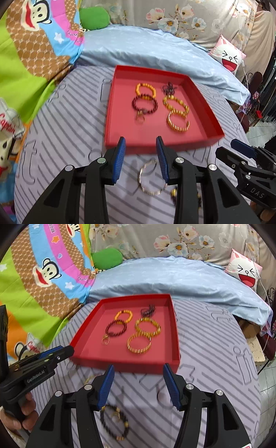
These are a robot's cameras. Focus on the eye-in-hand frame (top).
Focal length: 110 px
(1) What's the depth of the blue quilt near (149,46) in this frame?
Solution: Around 539 mm
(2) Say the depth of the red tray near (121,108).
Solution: Around 259 mm
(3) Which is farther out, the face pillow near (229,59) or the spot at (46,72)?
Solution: The face pillow near (229,59)
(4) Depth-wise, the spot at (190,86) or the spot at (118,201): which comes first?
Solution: The spot at (118,201)
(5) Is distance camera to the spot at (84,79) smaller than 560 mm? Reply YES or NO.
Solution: YES
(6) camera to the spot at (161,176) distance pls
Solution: Around 173 mm
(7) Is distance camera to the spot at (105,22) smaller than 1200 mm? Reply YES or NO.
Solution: YES
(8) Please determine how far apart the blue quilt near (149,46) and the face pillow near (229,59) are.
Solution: Around 925 mm
